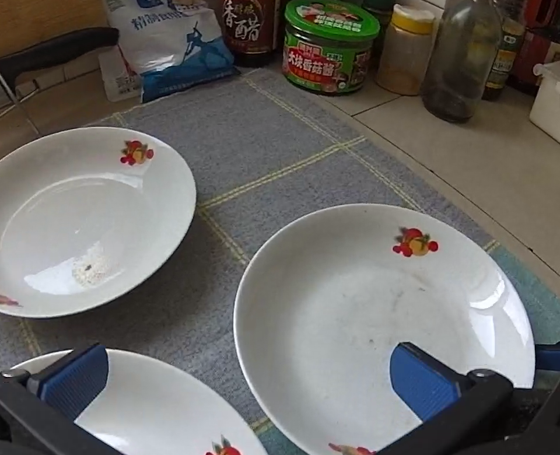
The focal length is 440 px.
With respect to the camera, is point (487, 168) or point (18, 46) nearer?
point (18, 46)

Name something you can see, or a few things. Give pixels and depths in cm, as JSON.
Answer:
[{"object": "big plate", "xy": [384, 335], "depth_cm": 25.5}]

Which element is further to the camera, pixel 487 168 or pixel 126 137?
pixel 487 168

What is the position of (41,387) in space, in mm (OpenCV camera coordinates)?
(-58, 39, 90)

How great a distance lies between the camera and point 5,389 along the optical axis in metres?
0.079

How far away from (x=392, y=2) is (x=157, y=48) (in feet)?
0.905

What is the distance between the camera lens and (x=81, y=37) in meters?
0.357

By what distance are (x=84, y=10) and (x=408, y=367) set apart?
1.397ft

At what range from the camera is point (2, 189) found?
0.948ft

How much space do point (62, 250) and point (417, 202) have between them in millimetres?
277

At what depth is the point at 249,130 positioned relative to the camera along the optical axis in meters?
0.397

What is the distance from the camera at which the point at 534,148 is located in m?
0.442

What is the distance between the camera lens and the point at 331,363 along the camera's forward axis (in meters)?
0.240

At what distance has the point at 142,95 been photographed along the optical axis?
1.374ft

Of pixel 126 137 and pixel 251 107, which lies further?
pixel 251 107

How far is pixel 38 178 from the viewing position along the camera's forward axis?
0.311 metres

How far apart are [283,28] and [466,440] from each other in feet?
1.638

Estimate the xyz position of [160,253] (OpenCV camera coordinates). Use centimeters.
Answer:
(-7.3, 1.6, 25.9)
